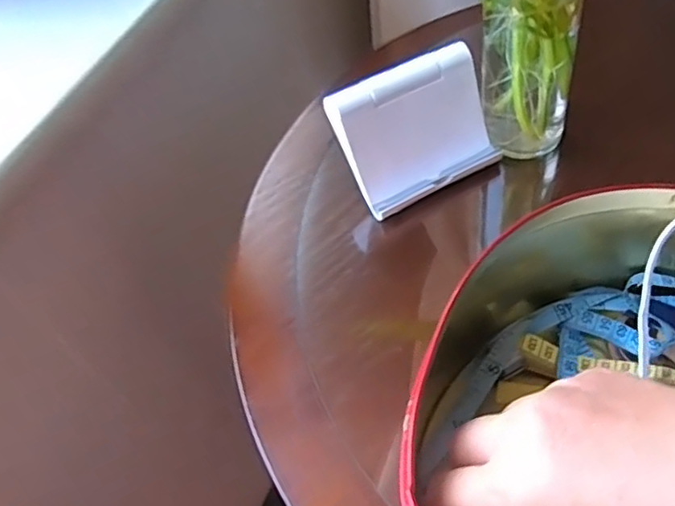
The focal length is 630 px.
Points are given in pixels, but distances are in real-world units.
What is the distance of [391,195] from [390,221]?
0.055 feet

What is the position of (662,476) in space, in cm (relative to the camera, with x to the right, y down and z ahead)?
(9.0, 6.2, 15.4)

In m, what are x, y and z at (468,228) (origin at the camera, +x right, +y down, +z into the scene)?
(0.091, -0.016, 0.432)

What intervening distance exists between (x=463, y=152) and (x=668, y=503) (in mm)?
300

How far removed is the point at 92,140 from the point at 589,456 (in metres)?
0.419

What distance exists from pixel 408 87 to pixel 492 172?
0.080m

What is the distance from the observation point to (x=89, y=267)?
52.6 cm

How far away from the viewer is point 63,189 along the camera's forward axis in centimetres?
47.4

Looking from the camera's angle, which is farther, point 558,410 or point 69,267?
point 69,267

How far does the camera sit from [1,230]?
0.425m

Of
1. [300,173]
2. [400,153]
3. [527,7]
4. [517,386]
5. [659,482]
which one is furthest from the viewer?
[300,173]

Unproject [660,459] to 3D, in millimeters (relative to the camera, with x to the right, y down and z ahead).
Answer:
(91, 58, 157)

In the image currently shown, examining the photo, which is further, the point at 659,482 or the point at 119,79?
the point at 119,79

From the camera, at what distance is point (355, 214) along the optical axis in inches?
16.46

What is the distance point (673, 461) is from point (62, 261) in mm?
437

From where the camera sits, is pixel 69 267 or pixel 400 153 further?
pixel 69 267

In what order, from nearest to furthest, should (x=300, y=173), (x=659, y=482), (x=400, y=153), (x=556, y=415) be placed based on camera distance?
1. (x=659, y=482)
2. (x=556, y=415)
3. (x=400, y=153)
4. (x=300, y=173)

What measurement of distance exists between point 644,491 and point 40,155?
398 mm

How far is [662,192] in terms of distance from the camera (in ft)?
0.831

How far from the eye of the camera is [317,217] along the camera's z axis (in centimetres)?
41.3

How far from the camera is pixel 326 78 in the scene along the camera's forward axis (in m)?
0.746

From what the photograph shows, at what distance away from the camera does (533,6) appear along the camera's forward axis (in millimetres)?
355

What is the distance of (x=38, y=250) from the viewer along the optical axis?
0.465m
